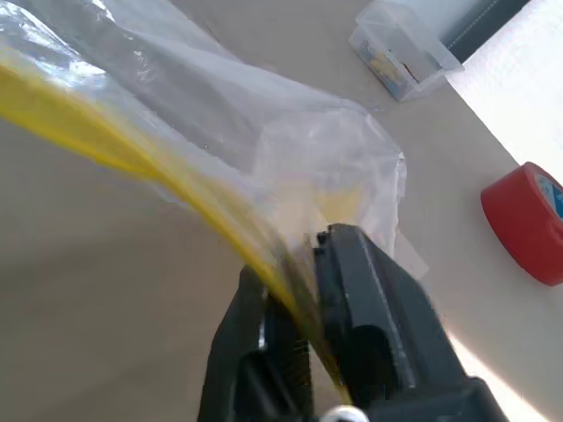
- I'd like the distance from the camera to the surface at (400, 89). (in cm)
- Looks like 42.4 cm.
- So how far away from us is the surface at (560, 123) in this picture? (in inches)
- The depth is 27.1 in.
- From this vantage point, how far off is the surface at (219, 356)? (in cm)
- Depth: 6.5 cm.
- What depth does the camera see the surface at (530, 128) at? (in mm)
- I'd say 709 mm.
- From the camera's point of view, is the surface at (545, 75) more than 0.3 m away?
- yes
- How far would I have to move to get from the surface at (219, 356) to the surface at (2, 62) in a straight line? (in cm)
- I'd say 8.1 cm.
